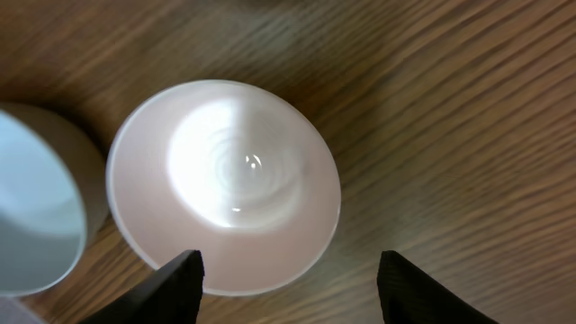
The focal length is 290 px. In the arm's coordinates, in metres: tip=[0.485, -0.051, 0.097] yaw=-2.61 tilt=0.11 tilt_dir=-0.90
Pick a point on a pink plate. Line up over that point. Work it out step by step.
Pink plate: at (222, 184)
Where the gripper would land: (288, 165)
Gap right in the picture ≈ -0.045 m
Gap up in the picture ≈ -0.013 m
Picture right, in the arm's axes = (cos(yaw), sin(yaw)) = (cos(-2.61), sin(-2.61)) = (-0.862, -0.507)
Picture up, in the arm's axes = (-sin(yaw), cos(yaw)) = (0.507, -0.862)
Move = gap right × picture right + gap up × picture up = -0.045 × (-0.862, -0.507) + (-0.013) × (0.507, -0.862) = (0.032, 0.034) m
Goal = tip + move = (0.485, -0.051) + (0.032, 0.034) = (0.517, -0.017) m
Distance to move = √(0.032² + 0.034²) = 0.047 m
Lined up before moving (within 0.02 m)? 0.047 ≥ 0.02, so no
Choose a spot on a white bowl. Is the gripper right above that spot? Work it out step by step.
White bowl: at (52, 188)
Where the gripper would land: (288, 165)
Gap right in the picture ≈ -0.169 m
Gap up in the picture ≈ -0.020 m
Picture right, in the arm's axes = (cos(yaw), sin(yaw)) = (cos(-2.61), sin(-2.61)) = (-0.862, -0.507)
Picture up, in the arm's axes = (-sin(yaw), cos(yaw)) = (0.507, -0.862)
Move = gap right × picture right + gap up × picture up = -0.169 × (-0.862, -0.507) + (-0.020) × (0.507, -0.862) = (0.136, 0.103) m
Goal = tip + move = (0.485, -0.051) + (0.136, 0.103) = (0.621, 0.052) m
Distance to move = √(0.136² + 0.103²) = 0.171 m
Lined up (within 0.02 m)? 0.171 ≥ 0.02, so no
